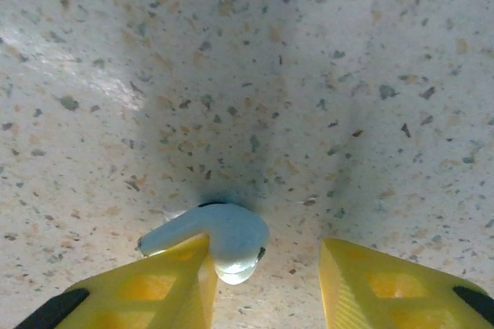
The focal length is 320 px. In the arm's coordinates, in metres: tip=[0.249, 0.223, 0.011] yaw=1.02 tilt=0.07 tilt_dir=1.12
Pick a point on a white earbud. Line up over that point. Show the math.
White earbud: at (238, 232)
Where the gripper would land: (268, 251)
Offset right in the picture ≈ -0.008 m
Offset up in the picture ≈ 0.015 m
Picture right, in the arm's axes = (cos(yaw), sin(yaw)) = (cos(1.02), sin(1.02)) = (0.523, 0.852)
Picture up, in the arm's axes = (-sin(yaw), cos(yaw)) = (-0.852, 0.523)
Move = offset right * picture right + offset up * picture up = -0.008 * (0.523, 0.852) + 0.015 * (-0.852, 0.523) = (-0.017, 0.001) m
Target = tip + move = (0.249, 0.223) + (-0.017, 0.001) = (0.232, 0.224) m
Length of the move = sqrt((-0.017)^2 + 0.001^2) = 0.017 m
Lined up already (within 0.02 m)? 0.017 < 0.02, so yes
